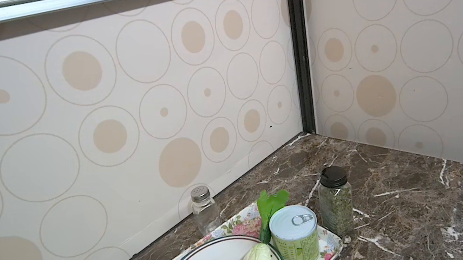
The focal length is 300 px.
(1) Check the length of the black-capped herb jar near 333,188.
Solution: 111 mm.
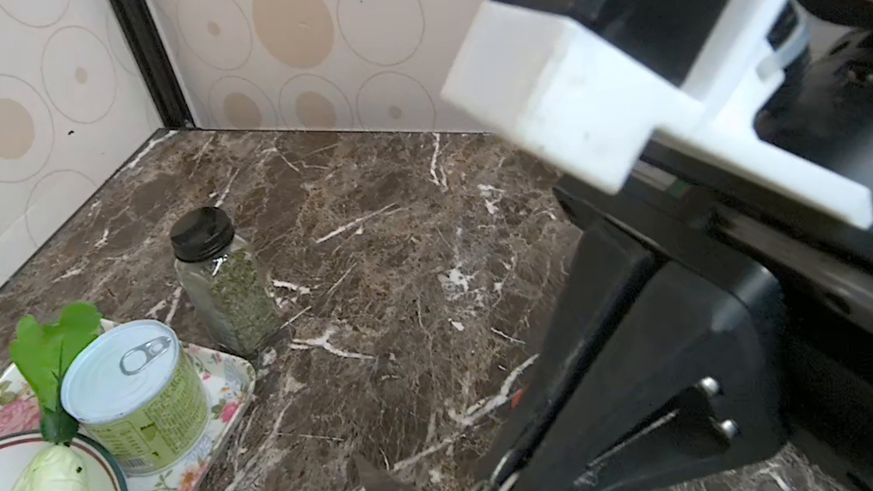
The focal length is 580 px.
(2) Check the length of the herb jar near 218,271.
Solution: 113 mm.
